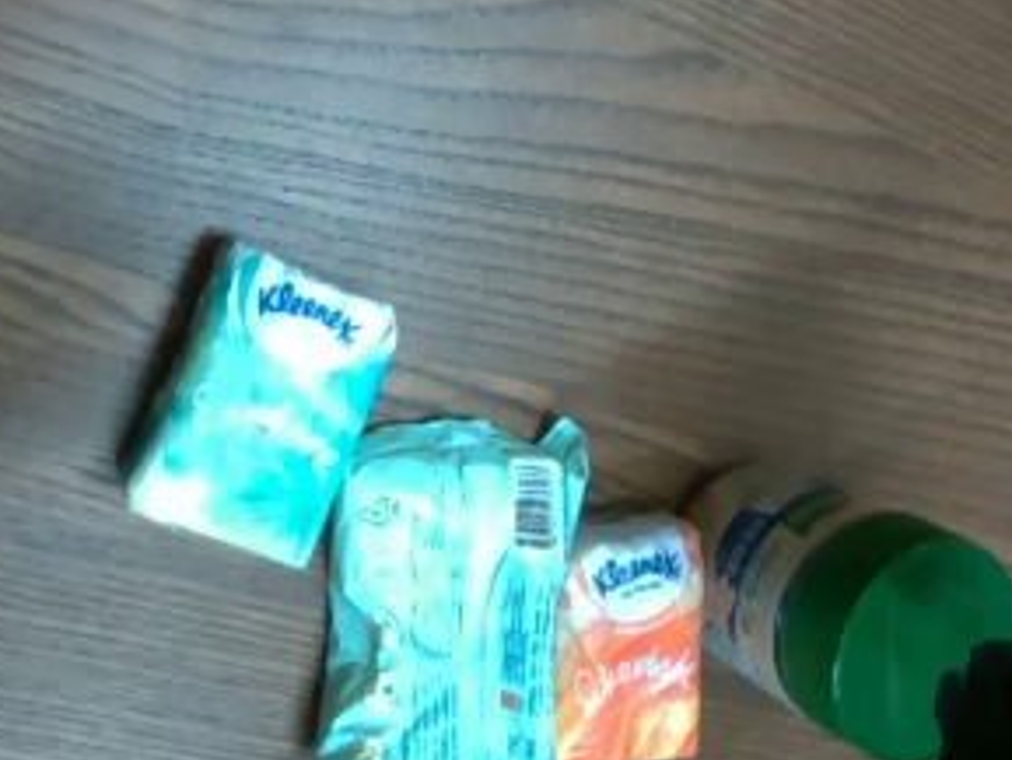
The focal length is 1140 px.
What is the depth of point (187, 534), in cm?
32.3
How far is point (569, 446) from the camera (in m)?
0.345
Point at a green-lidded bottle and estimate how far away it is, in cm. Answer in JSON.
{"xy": [859, 600], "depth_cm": 30.0}
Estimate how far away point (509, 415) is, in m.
0.352
